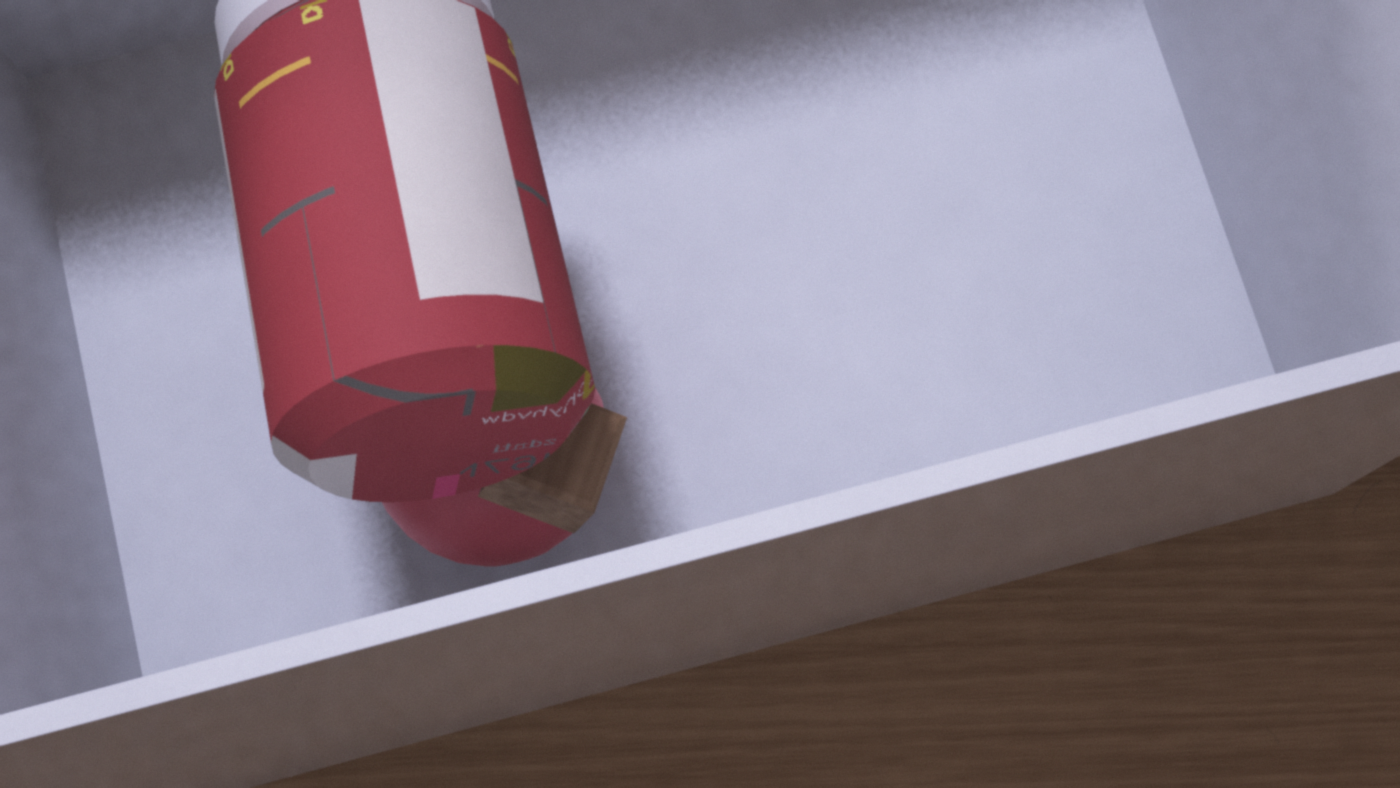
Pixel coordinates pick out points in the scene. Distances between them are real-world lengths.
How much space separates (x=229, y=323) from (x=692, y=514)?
129mm

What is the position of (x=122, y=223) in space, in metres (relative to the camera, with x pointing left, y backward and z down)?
(0.150, -0.477, -0.044)

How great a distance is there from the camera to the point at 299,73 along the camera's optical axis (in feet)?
1.141

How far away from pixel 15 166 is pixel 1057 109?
26.5 cm

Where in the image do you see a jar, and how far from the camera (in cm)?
(396,245), 33.1 cm

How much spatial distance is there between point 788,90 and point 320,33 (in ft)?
0.539

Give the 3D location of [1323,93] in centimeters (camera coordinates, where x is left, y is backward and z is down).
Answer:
(-13.3, -39.1, -6.4)

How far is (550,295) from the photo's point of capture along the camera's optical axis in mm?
344

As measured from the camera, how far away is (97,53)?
0.484m

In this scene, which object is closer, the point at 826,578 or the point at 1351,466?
the point at 826,578

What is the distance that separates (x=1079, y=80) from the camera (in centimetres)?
48.2

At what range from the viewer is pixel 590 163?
47.9 cm

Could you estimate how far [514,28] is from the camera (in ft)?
1.602

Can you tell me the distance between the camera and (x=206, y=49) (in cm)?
48.8

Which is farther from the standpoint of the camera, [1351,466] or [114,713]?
[1351,466]

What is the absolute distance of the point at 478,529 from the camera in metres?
0.411

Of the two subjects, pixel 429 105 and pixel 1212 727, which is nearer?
pixel 429 105

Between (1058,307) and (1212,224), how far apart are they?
0.046m
